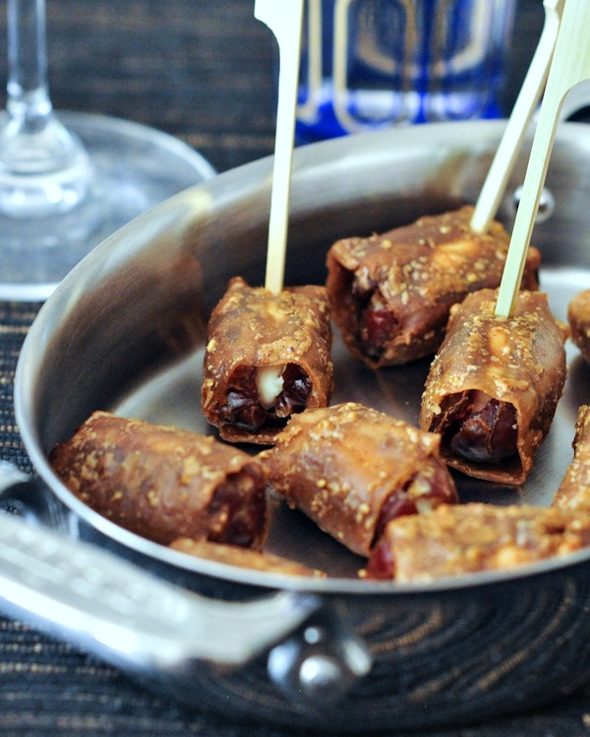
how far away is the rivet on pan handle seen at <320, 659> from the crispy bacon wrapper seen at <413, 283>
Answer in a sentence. They're about 11.2cm apart.
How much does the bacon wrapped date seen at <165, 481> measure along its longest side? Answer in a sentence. I'd say 4.0cm.
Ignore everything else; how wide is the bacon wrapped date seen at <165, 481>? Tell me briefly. Something like 2.0cm.
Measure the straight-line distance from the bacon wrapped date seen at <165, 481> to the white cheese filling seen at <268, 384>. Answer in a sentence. That's roughly 4.4cm.
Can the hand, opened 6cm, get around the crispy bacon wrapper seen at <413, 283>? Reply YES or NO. YES
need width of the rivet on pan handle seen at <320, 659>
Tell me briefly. About 1.5cm, judging by the image.
